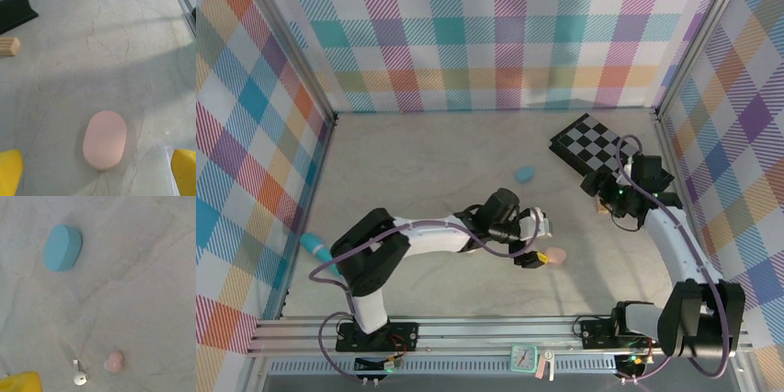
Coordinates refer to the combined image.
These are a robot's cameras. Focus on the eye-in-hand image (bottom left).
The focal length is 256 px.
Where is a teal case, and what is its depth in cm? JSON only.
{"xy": [62, 247], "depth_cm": 29.8}
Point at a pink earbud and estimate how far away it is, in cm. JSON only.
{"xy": [113, 361], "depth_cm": 27.0}
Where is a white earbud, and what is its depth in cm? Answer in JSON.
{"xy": [78, 377], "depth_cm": 30.6}
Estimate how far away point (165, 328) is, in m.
0.243
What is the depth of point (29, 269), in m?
0.386
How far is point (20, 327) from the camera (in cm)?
40.5
